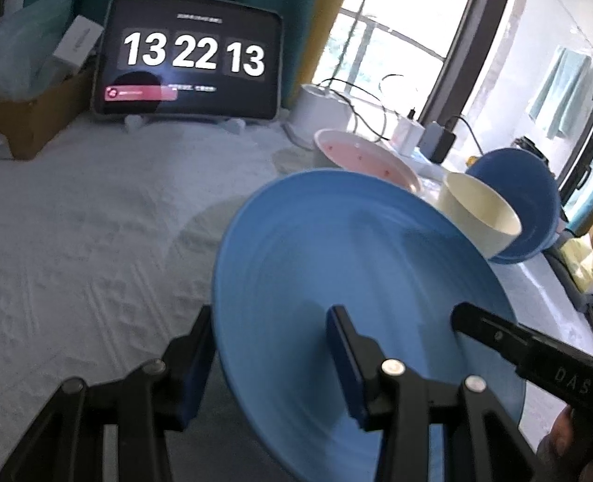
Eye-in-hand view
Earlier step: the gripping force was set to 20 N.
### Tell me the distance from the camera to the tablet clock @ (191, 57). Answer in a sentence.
I'd say 11.1 inches.

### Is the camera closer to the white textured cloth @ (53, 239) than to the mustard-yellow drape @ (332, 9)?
yes

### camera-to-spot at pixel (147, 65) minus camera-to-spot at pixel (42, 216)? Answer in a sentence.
Depth difference is 4.2 inches.

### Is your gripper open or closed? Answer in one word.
Open

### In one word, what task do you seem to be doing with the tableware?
Tidying

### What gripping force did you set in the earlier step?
20 N

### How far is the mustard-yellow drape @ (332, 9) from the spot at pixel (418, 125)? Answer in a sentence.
They're about 8.8 inches apart.

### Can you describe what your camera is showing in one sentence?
Black gripper jaws are around a blue plate above a white textured cloth, with bowls, a digital clock display and a window in the background.

